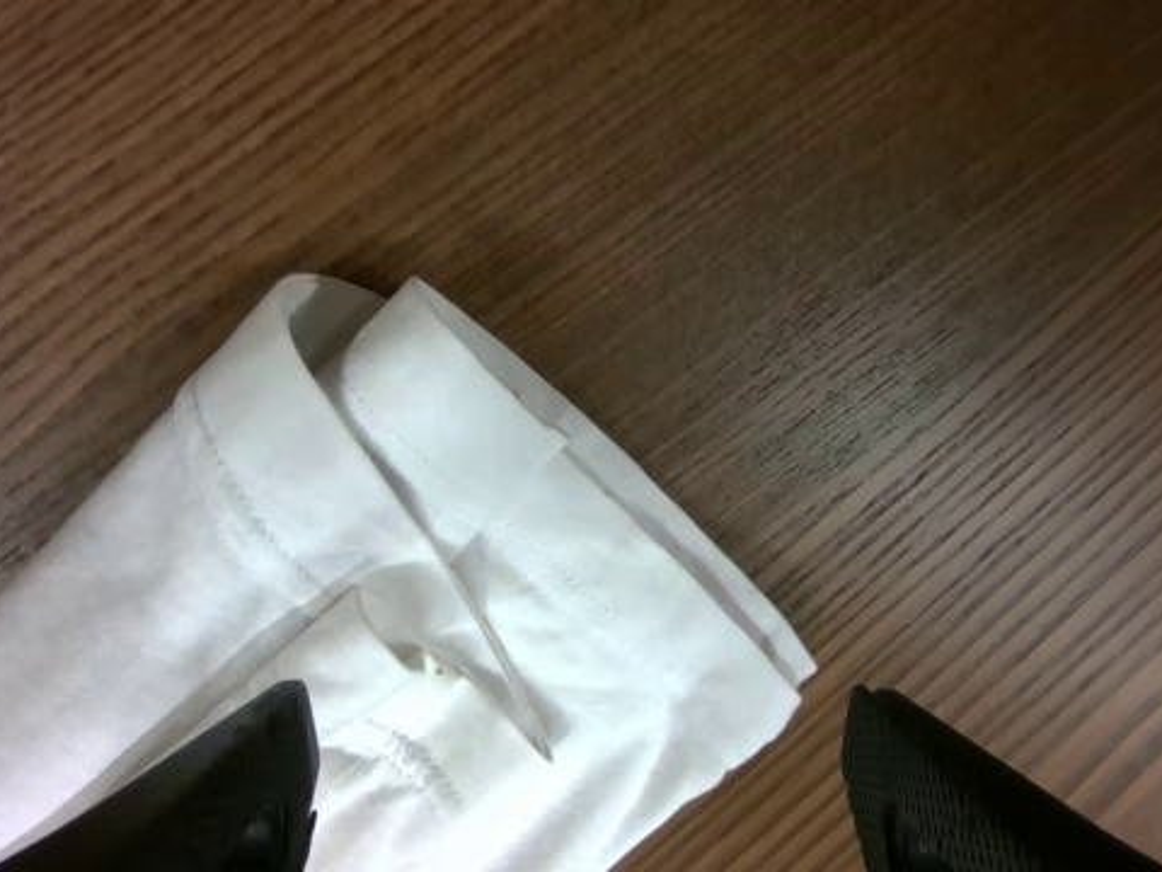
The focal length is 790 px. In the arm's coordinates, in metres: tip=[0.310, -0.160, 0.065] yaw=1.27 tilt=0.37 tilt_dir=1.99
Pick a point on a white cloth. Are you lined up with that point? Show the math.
White cloth: pixel (376, 531)
Where the gripper would land: (500, 538)
Offset right in the image ≈ -0.026 m
Offset up in the image ≈ 0.005 m
Image right, in the arm's axes = (cos(yaw), sin(yaw)) = (cos(1.27), sin(1.27)) = (0.296, 0.955)
Image up, in the arm's axes = (-sin(yaw), cos(yaw)) = (-0.955, 0.296)
Move = offset right · image right + offset up · image up = -0.026 · (0.296, 0.955) + 0.005 · (-0.955, 0.296) = (-0.012, -0.023) m
Target = tip + move = (0.310, -0.160) + (-0.012, -0.023) = (0.298, -0.183) m
Distance to move = √((-0.012)² + (-0.023)²) = 0.026 m
Lined up (within 0.02 m)? 0.026 ≥ 0.02, so no
